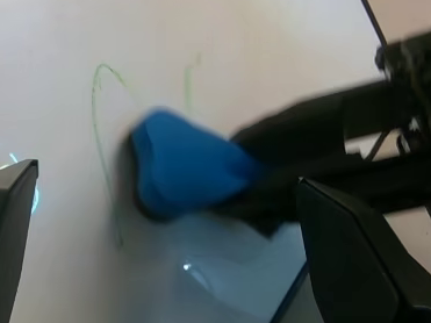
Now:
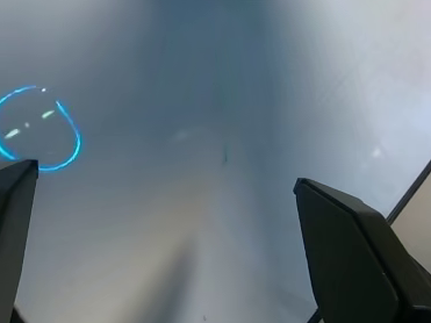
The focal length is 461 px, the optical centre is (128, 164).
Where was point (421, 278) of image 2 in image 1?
on the gripper
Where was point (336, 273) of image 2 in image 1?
on the gripper
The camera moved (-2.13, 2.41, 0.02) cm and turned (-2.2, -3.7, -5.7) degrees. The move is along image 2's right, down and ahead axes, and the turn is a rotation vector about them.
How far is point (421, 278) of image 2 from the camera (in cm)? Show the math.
Match in image 1: it moves with the camera, so can't triangulate
Depth by eye: about 8.4 cm
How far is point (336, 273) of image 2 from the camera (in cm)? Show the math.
Match in image 1: it moves with the camera, so can't triangulate
Depth by eye: about 10.3 cm
